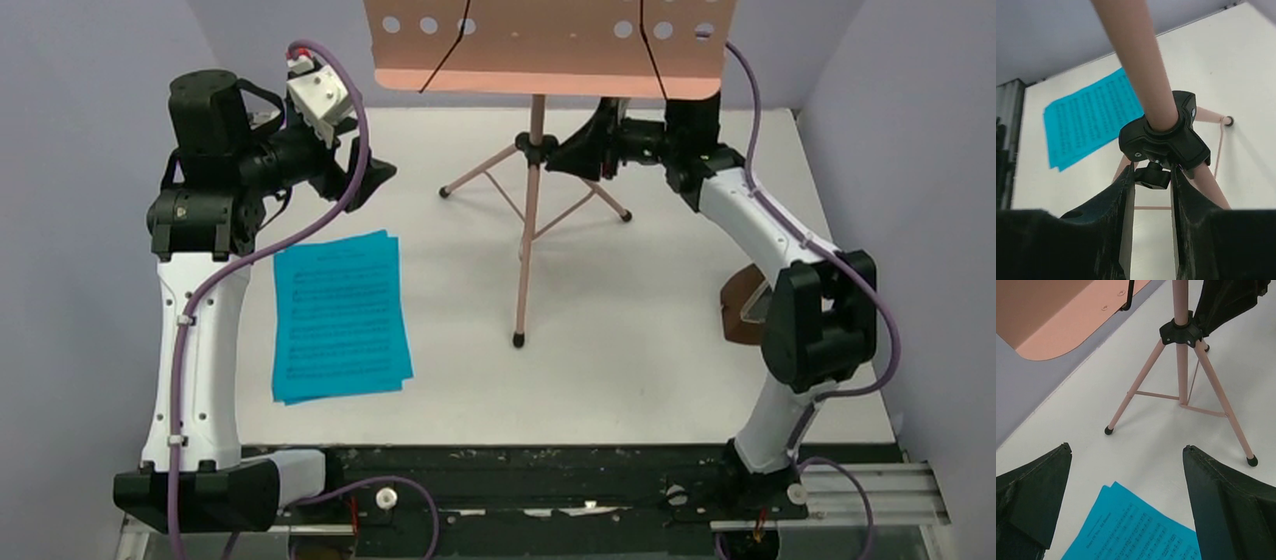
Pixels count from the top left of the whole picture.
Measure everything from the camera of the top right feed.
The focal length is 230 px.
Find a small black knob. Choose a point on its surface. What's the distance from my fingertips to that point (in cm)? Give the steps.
Where the fingertips would meet: pixel (1154, 171), depth ≈ 14.9 cm
Small black knob: pixel (1151, 175), depth ≈ 14.4 cm
Forward = object depth − fingertip depth = 14.4 − 14.9 = -0.5 cm
Right of the fingertips ≈ -0.2 cm
Down from the fingertips ≈ 0.2 cm
Distance = √(forward² + right² + down²) = √((-0.5)² + (-0.2)² + 0.2²) = 0.6 cm
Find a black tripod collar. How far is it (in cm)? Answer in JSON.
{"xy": [1162, 140], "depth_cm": 14.3}
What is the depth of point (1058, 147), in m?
0.530
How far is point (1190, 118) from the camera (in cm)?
15.3
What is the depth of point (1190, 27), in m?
0.650
